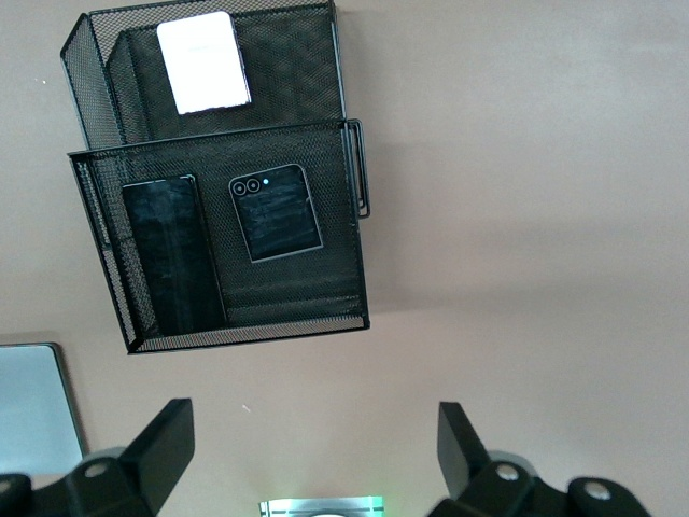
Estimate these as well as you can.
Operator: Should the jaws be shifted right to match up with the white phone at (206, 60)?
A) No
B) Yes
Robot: A) No
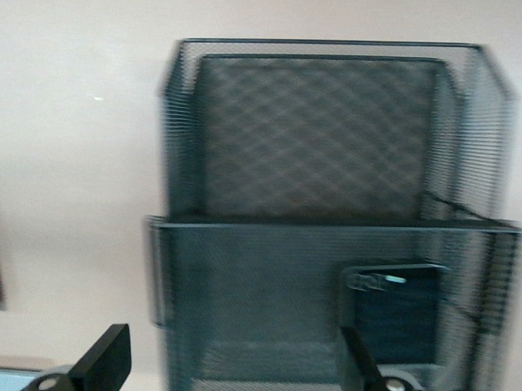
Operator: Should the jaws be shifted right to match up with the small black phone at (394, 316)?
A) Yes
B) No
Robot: A) Yes
